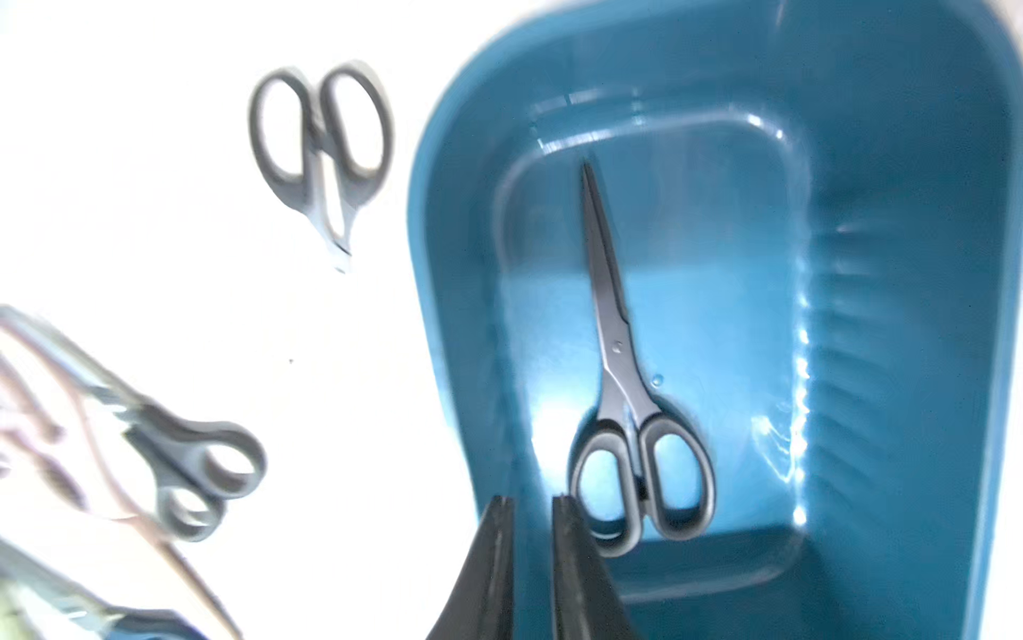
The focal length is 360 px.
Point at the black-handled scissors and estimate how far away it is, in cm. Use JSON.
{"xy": [296, 188], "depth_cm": 16.0}
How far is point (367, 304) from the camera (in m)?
0.170
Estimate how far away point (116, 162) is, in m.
0.159
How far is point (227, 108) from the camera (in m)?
0.154
